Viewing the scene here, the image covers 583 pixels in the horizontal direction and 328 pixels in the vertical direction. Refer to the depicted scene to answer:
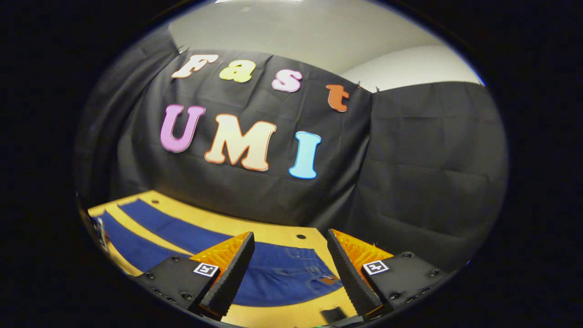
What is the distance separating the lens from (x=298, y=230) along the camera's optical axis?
0.795m

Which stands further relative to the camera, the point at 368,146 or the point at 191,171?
the point at 368,146

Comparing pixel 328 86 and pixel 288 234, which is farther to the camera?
pixel 328 86

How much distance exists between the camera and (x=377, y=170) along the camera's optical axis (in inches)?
35.61

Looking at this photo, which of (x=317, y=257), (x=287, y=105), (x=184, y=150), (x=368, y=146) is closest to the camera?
(x=317, y=257)

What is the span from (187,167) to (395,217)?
1.296 meters

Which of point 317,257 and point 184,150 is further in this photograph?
point 184,150

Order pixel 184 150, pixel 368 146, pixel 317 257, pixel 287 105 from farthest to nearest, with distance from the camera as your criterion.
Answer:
1. pixel 368 146
2. pixel 287 105
3. pixel 184 150
4. pixel 317 257

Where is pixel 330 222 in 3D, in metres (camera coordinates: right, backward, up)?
(0.282, -0.960, -0.457)

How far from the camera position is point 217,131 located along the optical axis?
27.68 inches

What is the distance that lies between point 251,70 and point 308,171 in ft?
2.747

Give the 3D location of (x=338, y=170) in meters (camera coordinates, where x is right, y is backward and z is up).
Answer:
(0.305, -0.920, -0.020)

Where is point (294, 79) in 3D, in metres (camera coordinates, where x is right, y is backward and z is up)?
(0.013, -0.822, 0.682)

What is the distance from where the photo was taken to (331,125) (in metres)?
0.903

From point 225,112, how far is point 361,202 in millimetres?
1122

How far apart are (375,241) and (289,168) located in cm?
81.4

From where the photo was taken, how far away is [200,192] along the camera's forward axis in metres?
0.696

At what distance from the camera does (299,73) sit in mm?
834

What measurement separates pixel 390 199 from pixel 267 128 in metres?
0.917

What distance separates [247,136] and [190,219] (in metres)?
0.579

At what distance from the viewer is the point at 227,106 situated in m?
0.711

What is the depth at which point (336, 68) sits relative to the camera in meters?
1.700

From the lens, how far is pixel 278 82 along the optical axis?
79.4cm
